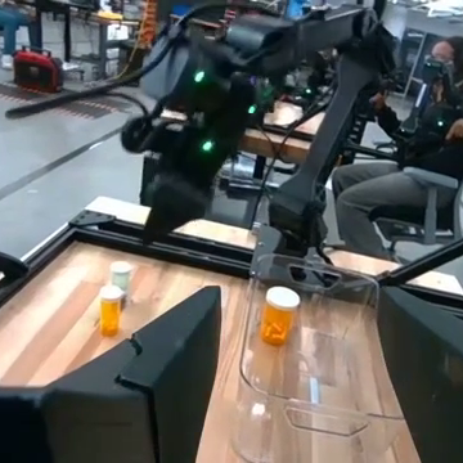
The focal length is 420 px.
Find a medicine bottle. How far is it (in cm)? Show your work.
Location: (282, 304)
Edge pixels: (268, 343), (286, 288)
Span in the image = sqrt((286 - 268)^2 + (343 - 288)^2) = 58 px
True span: about 8.2 cm
Depth = focal length * true span / span in the image = 420 * 8.2 / 58 = 59.4 cm
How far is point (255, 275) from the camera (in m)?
0.67
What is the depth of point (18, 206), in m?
2.60
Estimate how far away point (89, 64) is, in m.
5.24
